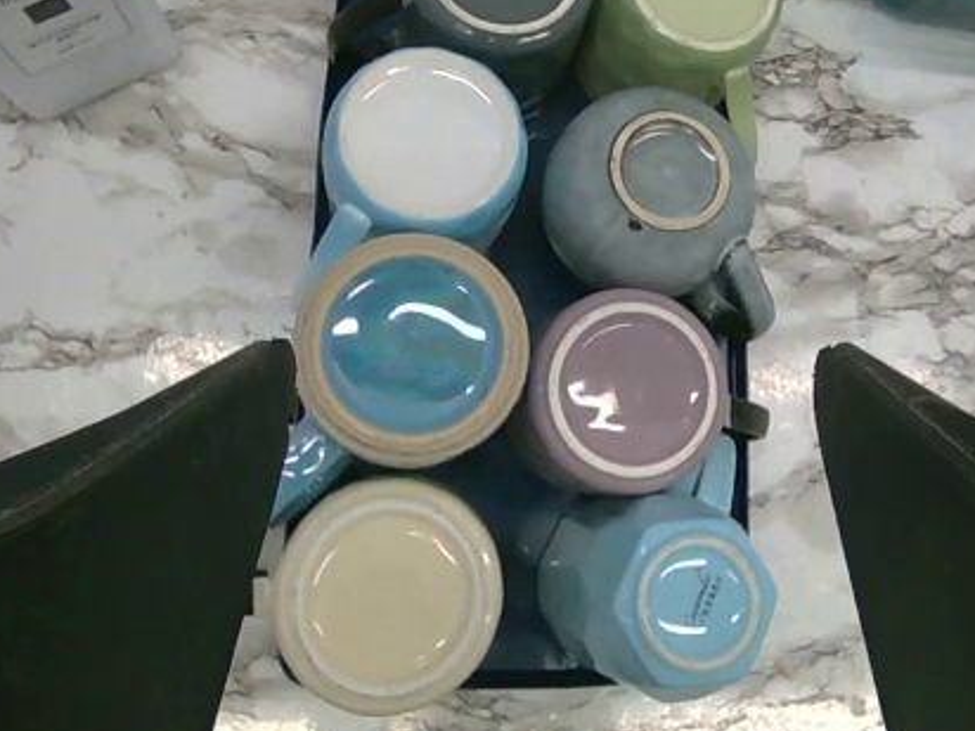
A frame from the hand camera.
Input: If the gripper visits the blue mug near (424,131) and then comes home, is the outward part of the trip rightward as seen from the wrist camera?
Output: no
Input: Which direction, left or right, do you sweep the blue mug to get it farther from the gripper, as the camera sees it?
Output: left
